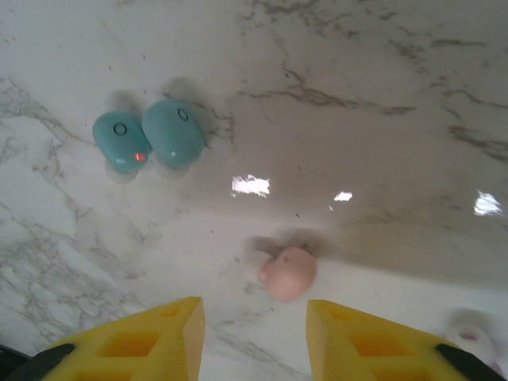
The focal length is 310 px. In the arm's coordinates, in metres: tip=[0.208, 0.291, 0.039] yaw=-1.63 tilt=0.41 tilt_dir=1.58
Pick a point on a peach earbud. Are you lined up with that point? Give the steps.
Peach earbud: at (289, 275)
Spot straight below the gripper: (276, 275)
Error right in the image ≈ 0.005 m
Error up in the image ≈ 0.001 m
Image right, in the arm's axes = (cos(yaw), sin(yaw)) = (cos(-1.63), sin(-1.63)) = (-0.059, -0.998)
Image up, in the arm's axes = (-sin(yaw), cos(yaw)) = (0.998, -0.059)
Move = error right * image right + error up * image up = 0.005 * (-0.059, -0.998) + 0.001 * (0.998, -0.059) = (0.001, -0.005) m
New position = tip + move = (0.208, 0.291) + (0.001, -0.005) = (0.209, 0.286) m
Distance to move = sqrt(0.001^2 + (-0.005)^2) = 0.005 m
Lined up (within 0.02 m)? 0.005 < 0.02, so yes
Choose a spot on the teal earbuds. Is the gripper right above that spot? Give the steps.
Teal earbuds: at (152, 141)
Spot straight below the gripper: (276, 275)
Error right in the image ≈ -0.040 m
Error up in the image ≈ 0.045 m
Image right, in the arm's axes = (cos(yaw), sin(yaw)) = (cos(-1.63), sin(-1.63)) = (-0.059, -0.998)
Image up, in the arm's axes = (-sin(yaw), cos(yaw)) = (0.998, -0.059)
Move = error right * image right + error up * image up = -0.040 * (-0.059, -0.998) + 0.045 * (0.998, -0.059) = (0.047, 0.037) m
New position = tip + move = (0.208, 0.291) + (0.047, 0.037) = (0.255, 0.328) m
Distance to move = sqrt(0.047^2 + 0.037^2) = 0.060 m
Lined up (within 0.02 m)? 0.060 >= 0.02, so no
